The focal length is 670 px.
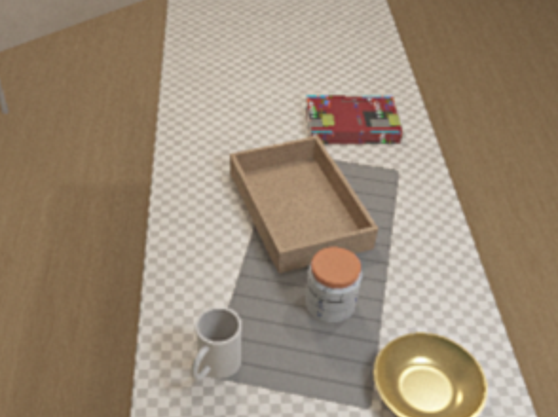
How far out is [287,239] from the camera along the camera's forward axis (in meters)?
1.197

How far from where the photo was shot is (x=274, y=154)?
1.322 metres

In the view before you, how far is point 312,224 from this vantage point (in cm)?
122.8

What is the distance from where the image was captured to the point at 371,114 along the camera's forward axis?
1431 mm

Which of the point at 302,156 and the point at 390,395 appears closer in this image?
the point at 390,395

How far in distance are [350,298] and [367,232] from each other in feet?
0.523

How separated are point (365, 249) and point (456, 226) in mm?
188

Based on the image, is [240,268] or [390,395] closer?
[390,395]

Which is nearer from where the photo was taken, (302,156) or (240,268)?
(240,268)

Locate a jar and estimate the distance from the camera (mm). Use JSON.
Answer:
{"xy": [333, 285], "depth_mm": 1008}

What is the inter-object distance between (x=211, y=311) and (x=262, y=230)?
0.247m

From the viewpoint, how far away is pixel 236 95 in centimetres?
151.6

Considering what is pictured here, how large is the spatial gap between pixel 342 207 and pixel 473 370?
40.3 centimetres

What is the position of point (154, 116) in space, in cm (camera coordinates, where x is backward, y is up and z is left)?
(-287.4, 39.0, 52.7)

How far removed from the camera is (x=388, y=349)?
1.005 m

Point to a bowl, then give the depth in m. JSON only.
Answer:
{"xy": [431, 380], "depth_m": 0.999}

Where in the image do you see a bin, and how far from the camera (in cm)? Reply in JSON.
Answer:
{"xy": [300, 201], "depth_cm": 127.0}

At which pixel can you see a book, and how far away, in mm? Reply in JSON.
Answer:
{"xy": [353, 118], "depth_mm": 1419}

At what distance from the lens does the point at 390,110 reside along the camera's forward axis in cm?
144.3

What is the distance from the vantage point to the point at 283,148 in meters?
1.321

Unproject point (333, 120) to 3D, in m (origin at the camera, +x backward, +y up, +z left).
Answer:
(-1.411, 0.182, -0.113)
